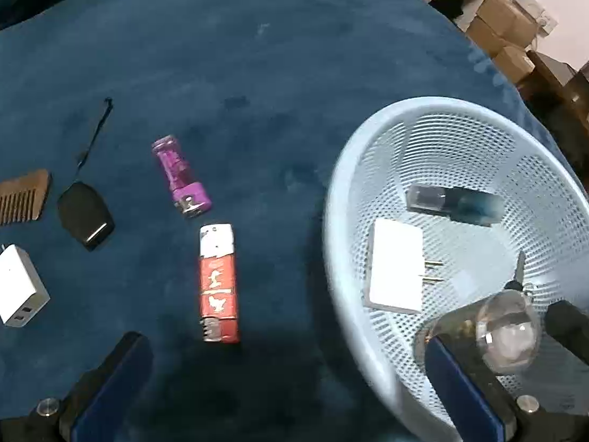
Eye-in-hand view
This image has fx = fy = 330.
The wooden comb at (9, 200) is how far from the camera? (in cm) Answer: 21.3
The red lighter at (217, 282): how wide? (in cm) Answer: 2.5
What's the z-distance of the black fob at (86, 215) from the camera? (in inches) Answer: 8.5
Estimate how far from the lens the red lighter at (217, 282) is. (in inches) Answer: 8.3
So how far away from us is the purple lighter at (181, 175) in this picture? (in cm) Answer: 23.8
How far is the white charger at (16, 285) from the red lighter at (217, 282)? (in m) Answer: 0.152
